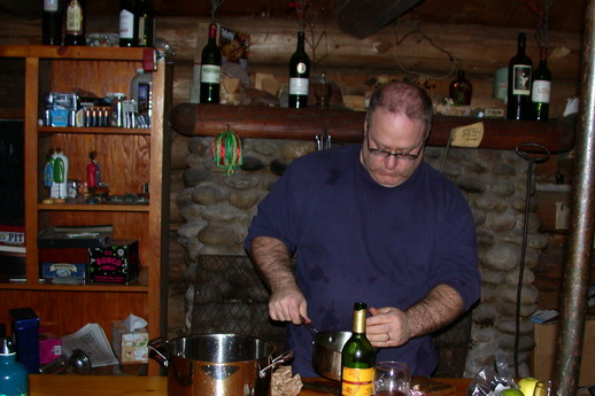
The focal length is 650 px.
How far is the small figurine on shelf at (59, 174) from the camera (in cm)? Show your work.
Edge pixels: (60, 150), (58, 199)
Physical span ≈ 25.6 cm
Apparent span = √((60 − 58)² + (199 − 150)²) = 49 px
Distance from the camera = focal length × physical span / apparent span = 650 × 25.6 / 49 = 339.6 cm
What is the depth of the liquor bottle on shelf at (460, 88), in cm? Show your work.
Edge pixels: (462, 70), (459, 106)
Physical span ≈ 20.0 cm
Apparent span = √((462 − 459)² + (106 − 70)²) = 36 px
Distance from the camera = focal length × physical span / apparent span = 650 × 20.0 / 36 = 361.1 cm
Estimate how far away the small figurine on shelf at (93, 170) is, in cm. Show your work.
Edge pixels: (92, 150), (93, 189)
Physical span ≈ 20.9 cm
Apparent span = √((93 − 92)² + (189 − 150)²) = 39 px
Distance from the camera = focal length × physical span / apparent span = 650 × 20.9 / 39 = 348.3 cm
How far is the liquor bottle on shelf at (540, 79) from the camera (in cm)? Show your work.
Edge pixels: (545, 47), (538, 121)
Physical span ≈ 39.4 cm
Apparent span = √((545 − 538)² + (121 − 47)²) = 74 px
Distance from the camera = focal length × physical span / apparent span = 650 × 39.4 / 74 = 346.1 cm
